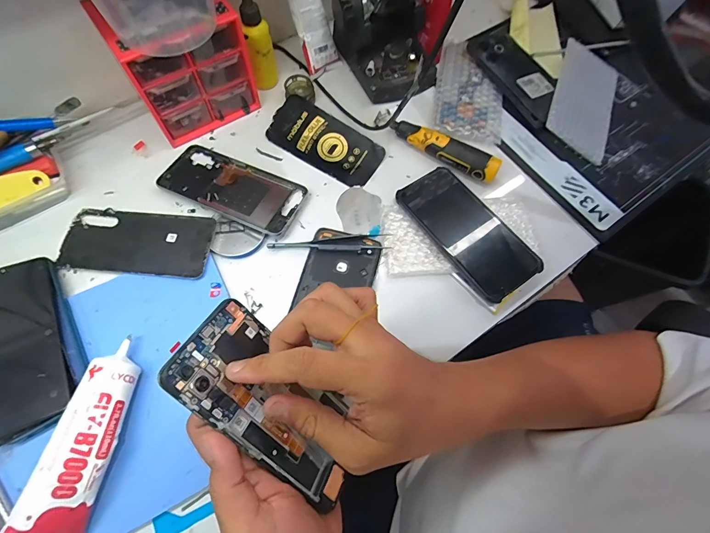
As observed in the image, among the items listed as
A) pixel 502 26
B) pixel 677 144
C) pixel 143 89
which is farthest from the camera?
pixel 502 26

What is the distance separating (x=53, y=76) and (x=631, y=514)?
0.67 m

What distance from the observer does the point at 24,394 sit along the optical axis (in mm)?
305

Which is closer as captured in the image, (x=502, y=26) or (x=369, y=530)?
(x=369, y=530)

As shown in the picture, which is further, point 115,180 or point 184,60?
point 115,180

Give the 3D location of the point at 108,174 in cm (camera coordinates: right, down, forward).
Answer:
(-29.2, -10.8, 42.2)

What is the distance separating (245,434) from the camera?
9.16 inches

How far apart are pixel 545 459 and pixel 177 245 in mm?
409

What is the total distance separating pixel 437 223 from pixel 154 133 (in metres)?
0.36

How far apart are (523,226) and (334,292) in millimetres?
266

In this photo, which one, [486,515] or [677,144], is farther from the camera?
[677,144]

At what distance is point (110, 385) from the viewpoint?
0.968 feet

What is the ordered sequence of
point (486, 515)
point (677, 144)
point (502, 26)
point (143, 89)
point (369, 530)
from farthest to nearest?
point (502, 26)
point (677, 144)
point (369, 530)
point (143, 89)
point (486, 515)

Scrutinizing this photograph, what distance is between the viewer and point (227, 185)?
415 mm

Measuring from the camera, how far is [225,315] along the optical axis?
24.4 cm

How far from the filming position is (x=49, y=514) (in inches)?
10.16

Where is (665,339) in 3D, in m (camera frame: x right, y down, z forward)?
(0.278, 0.065, 0.320)

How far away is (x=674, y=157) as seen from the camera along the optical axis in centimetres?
46.6

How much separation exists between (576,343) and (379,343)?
20.7 centimetres

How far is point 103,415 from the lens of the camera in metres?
0.29

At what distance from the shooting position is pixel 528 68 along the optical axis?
0.51 metres

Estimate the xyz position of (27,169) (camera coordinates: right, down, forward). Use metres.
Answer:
(-0.346, -0.102, 0.378)

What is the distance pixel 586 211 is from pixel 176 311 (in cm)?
47.9
